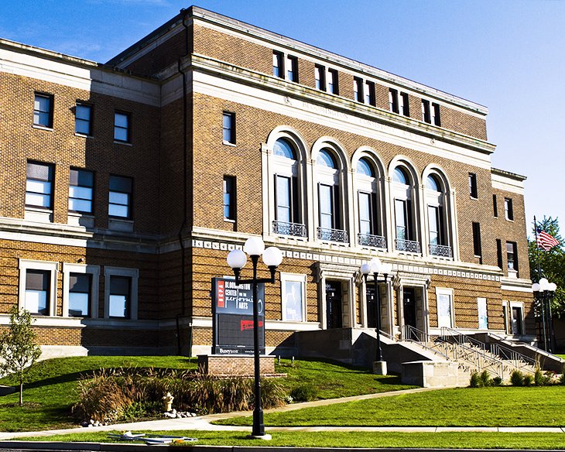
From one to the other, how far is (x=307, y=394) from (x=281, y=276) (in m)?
12.0

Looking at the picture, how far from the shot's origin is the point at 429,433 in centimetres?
1755

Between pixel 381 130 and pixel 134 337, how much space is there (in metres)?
18.5

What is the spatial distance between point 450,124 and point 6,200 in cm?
2805

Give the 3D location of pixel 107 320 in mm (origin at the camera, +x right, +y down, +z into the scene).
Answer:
(-7647, 4120, 33875)

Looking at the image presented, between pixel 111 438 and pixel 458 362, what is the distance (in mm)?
20960

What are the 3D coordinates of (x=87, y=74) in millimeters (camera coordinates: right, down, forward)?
(-8886, -6880, 35156)

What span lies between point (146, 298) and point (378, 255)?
509 inches

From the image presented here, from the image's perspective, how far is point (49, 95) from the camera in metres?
34.1

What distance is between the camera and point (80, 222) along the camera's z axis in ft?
112

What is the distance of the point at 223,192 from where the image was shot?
35750mm

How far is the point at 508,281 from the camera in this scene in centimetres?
5641

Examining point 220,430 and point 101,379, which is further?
point 101,379

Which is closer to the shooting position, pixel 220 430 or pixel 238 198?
pixel 220 430

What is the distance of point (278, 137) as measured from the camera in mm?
38719

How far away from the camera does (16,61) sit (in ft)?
109

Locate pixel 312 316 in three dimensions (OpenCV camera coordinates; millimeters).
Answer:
(1467, 4439, 38062)

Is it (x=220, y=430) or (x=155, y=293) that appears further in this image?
(x=155, y=293)

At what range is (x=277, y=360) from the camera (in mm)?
33438

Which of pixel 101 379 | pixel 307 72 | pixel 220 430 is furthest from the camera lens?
pixel 307 72

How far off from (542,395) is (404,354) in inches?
374

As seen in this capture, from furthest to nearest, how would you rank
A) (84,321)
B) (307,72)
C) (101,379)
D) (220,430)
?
(307,72), (84,321), (101,379), (220,430)

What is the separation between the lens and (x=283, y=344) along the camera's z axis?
36594 mm
